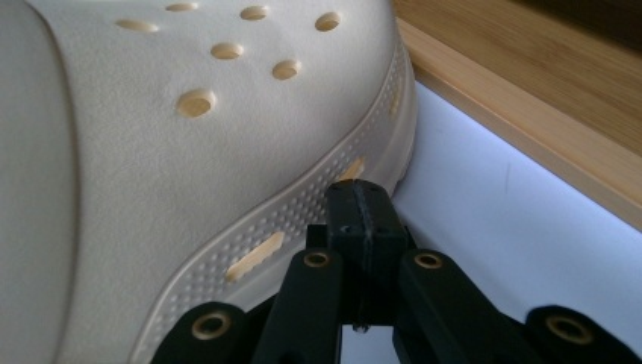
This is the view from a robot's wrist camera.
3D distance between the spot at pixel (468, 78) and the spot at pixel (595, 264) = 90 millimeters
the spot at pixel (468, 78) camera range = 152 millimeters
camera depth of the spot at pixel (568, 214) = 122 millimeters
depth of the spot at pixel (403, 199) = 134 millimeters
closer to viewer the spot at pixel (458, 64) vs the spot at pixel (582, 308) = the spot at pixel (582, 308)
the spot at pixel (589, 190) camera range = 122 millimeters
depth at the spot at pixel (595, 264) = 112 millimeters
